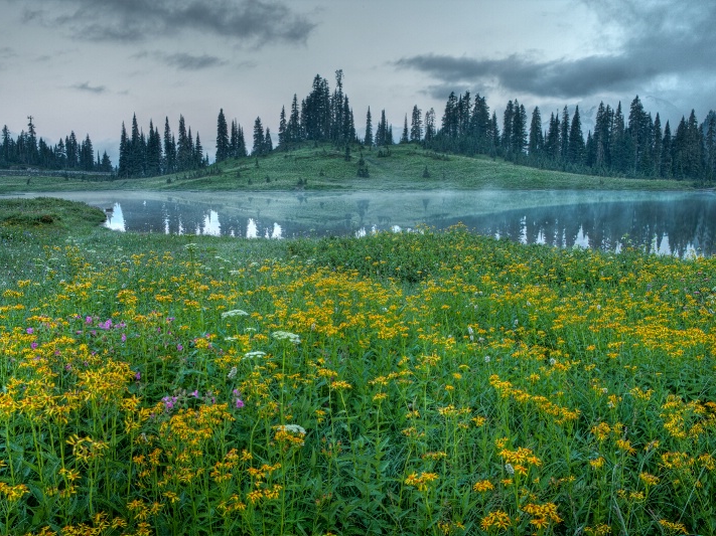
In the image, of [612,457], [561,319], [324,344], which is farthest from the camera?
[561,319]

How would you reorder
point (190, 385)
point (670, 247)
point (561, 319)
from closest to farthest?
point (190, 385)
point (561, 319)
point (670, 247)

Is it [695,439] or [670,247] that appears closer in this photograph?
[695,439]

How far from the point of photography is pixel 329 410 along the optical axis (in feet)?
14.6

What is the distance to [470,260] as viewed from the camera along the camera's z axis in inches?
540

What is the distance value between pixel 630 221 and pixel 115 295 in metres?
37.7

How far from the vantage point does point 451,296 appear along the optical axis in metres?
10.2

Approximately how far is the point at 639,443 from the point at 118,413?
497cm

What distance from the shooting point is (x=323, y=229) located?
3114cm

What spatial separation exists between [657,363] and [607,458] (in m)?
2.56

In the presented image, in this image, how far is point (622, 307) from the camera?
948 cm

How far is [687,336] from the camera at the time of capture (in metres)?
6.34

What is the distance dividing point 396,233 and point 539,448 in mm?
15239

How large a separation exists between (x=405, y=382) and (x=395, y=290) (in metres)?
5.57

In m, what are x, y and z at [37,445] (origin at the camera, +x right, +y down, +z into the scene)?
(-2.38, 1.33, 3.43)

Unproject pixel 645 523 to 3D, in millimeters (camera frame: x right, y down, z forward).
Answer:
(2277, 2032, 3800)

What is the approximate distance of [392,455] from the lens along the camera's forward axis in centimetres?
455

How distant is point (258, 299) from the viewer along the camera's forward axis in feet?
28.5

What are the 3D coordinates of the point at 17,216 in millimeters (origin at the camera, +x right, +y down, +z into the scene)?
(-19932, -3003, 26996)

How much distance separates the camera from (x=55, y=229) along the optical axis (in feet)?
85.3

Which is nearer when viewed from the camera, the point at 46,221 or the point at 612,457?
the point at 612,457

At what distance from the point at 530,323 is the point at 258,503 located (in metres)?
6.78

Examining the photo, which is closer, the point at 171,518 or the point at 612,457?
the point at 171,518
